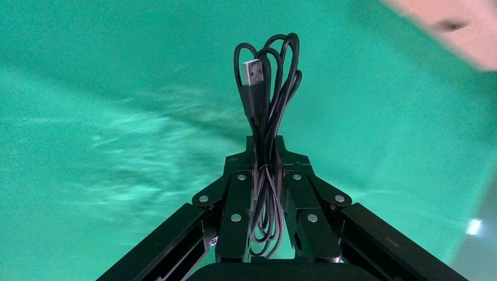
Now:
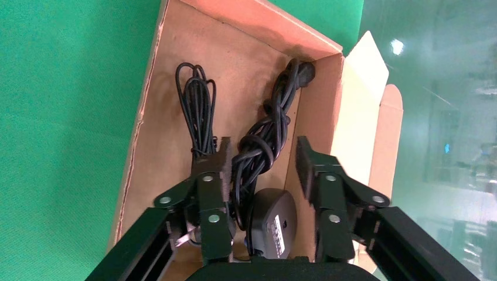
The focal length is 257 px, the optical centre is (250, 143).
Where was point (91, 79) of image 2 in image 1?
out of view
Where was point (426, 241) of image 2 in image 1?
on the gripper
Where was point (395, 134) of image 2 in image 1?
out of view
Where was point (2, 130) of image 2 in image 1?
out of view
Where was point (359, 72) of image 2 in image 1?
out of view
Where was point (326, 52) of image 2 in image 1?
out of view
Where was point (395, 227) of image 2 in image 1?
on the gripper
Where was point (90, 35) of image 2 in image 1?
out of view
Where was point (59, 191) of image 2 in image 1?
out of view
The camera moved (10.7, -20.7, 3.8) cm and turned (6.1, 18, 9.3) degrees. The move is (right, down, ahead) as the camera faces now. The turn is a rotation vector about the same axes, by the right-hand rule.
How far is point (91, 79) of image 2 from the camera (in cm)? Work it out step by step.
Match in image 1: out of view, so can't triangulate
Estimated depth ≈ 18.0 cm
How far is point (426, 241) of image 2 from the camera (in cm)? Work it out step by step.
Match in image 1: it moves with the camera, so can't triangulate
Estimated depth ≈ 8.3 cm
